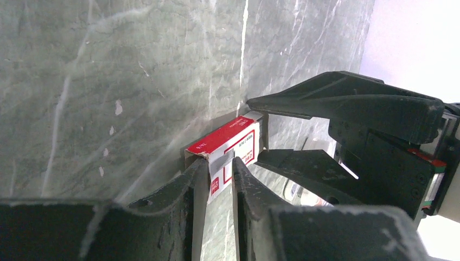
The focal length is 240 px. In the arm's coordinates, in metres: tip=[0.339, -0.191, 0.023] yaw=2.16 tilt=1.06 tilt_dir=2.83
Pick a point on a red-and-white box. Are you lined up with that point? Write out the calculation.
Red-and-white box: at (234, 141)
Where the gripper would land, going straight down: (217, 158)
Error right in the image ≈ 0.020 m
Error up in the image ≈ 0.006 m
Image right, in the arm's axes = (cos(yaw), sin(yaw)) = (cos(2.16), sin(2.16)) = (-0.556, 0.831)
Image up, in the arm's axes = (-sin(yaw), cos(yaw)) = (-0.831, -0.556)
Move = error right × image right + error up × image up = 0.020 × (-0.556, 0.831) + 0.006 × (-0.831, -0.556) = (-0.016, 0.013) m
Goal = tip + move = (0.339, -0.191) + (-0.016, 0.013) = (0.323, -0.178) m
Length of the move = √((-0.016)² + 0.013²) = 0.021 m
Lined up (within 0.02 m)? 0.021 ≥ 0.02, so no
